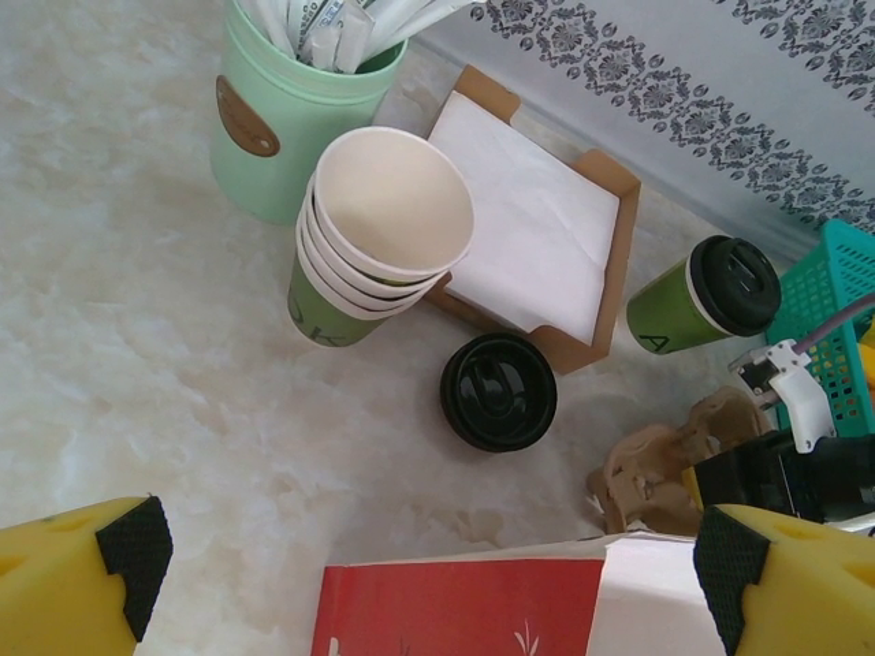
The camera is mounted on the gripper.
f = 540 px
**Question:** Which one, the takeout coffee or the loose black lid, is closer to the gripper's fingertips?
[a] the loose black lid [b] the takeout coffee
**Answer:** [a] the loose black lid

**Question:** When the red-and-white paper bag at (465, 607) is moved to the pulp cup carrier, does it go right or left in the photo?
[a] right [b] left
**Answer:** [a] right

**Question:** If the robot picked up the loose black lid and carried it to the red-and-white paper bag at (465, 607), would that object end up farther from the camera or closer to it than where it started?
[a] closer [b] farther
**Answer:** [a] closer

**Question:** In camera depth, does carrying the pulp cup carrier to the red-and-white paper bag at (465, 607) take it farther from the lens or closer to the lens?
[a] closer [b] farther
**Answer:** [a] closer

